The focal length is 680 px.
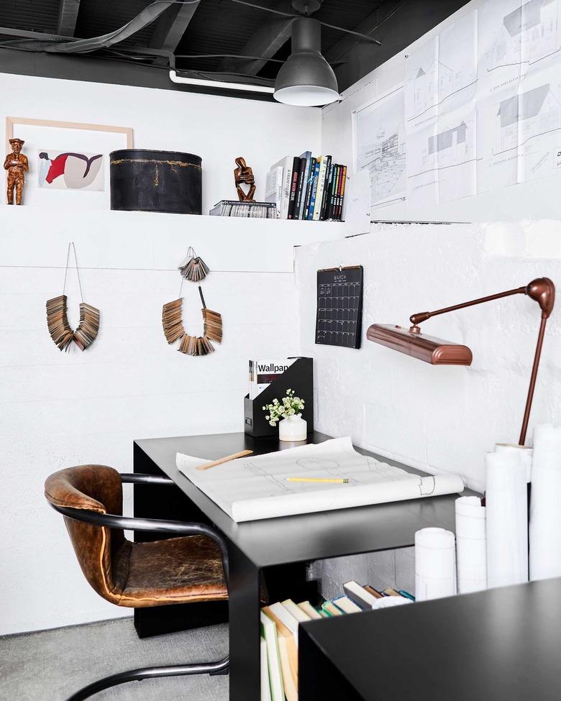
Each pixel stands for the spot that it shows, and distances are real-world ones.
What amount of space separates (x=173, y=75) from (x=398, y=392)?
208cm

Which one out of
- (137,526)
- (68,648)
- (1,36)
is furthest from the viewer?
(1,36)

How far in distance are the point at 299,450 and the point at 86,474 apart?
71cm

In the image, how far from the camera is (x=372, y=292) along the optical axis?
2479 mm

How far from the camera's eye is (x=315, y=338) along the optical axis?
2.94 metres

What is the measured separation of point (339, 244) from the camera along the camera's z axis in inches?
108

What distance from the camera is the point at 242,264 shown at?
3078mm

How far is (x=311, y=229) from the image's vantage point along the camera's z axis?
3.20m

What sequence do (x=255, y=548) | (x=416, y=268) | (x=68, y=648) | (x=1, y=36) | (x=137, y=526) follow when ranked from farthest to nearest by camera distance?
(x=1, y=36), (x=68, y=648), (x=416, y=268), (x=137, y=526), (x=255, y=548)

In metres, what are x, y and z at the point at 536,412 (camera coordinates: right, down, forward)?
(0.63, 0.15, 1.70)

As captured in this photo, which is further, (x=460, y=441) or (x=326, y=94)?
(x=326, y=94)

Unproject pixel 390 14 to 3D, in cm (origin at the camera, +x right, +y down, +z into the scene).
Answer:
(49, -151, 307)

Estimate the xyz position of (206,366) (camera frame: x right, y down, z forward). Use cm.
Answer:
(-33, 7, 305)

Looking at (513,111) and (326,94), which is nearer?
(513,111)

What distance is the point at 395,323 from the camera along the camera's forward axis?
7.66 ft

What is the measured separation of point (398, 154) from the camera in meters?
3.00

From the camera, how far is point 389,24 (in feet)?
10.1

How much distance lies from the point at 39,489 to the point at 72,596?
479 millimetres

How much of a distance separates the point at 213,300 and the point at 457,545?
1.90 metres

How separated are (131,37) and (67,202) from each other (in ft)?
3.40

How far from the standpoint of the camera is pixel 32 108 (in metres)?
3.27

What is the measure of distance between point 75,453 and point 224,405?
667 millimetres

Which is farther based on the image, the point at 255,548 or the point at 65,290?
the point at 65,290
